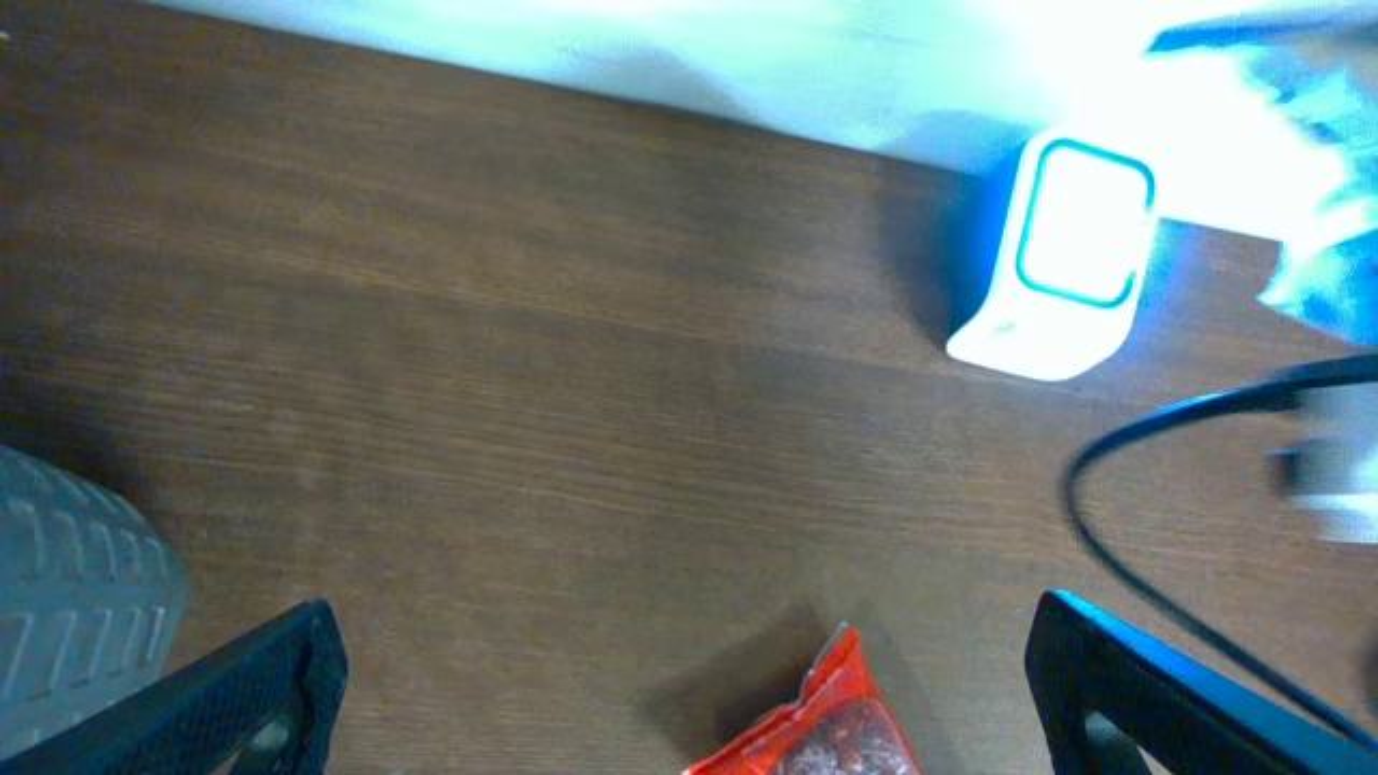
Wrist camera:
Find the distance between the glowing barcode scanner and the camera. 0.388 m
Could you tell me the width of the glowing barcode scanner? 0.091 m
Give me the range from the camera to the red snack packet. 0.330 m
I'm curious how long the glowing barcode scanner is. 0.137 m
